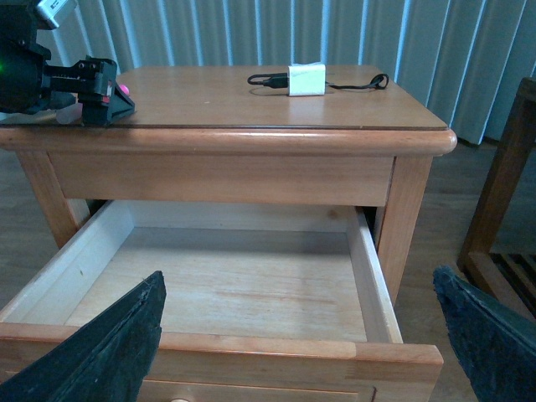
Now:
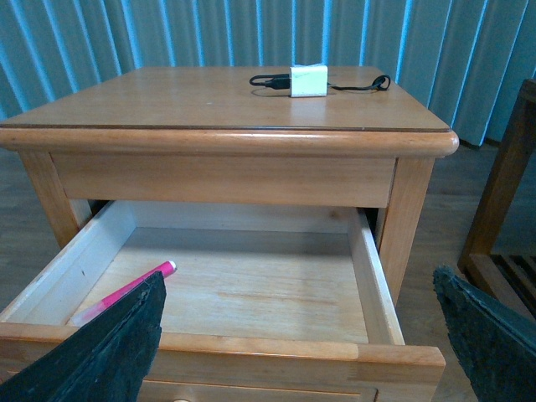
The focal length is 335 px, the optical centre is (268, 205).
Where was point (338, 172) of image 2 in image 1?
[336, 170]
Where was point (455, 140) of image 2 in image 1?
[452, 138]
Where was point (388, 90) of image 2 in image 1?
[386, 89]
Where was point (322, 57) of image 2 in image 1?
[320, 56]
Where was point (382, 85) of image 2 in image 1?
[380, 83]
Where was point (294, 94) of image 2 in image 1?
[292, 93]
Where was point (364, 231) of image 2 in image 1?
[363, 230]
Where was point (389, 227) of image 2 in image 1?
[387, 226]
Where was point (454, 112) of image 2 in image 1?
[453, 111]
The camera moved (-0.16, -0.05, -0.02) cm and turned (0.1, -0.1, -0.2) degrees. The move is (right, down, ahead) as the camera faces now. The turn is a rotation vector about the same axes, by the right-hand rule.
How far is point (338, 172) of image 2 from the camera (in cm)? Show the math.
In image 1: (336, 170)
Lens distortion: small
With the camera's turn undone = (336, 170) rotated by (-0.1, 0.1, 0.2) degrees = (337, 171)
Shift in x = 337 - 338 = -1 px, too small to triangulate
Depth by eye: about 35.0 cm
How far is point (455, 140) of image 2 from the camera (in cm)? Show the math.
In image 1: (452, 138)
Lens distortion: small
With the camera's turn undone = (452, 138) rotated by (-0.1, 0.1, 0.2) degrees = (453, 139)
Shift in x = 453 - 455 = -2 px, too small to triangulate
Depth by eye: about 32.0 cm
